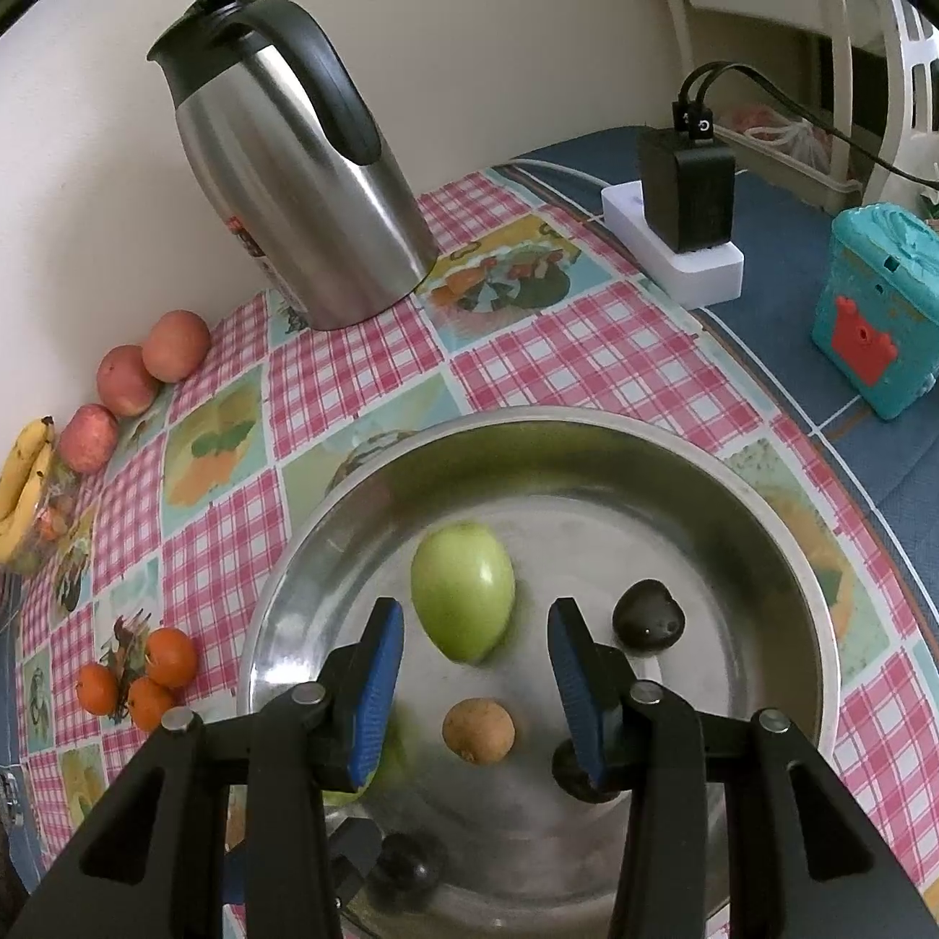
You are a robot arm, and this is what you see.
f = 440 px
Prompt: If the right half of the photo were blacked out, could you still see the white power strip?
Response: no

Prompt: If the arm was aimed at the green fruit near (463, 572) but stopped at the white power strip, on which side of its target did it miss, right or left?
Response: right

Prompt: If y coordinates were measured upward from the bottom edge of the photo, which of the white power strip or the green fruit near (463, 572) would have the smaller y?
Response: the green fruit

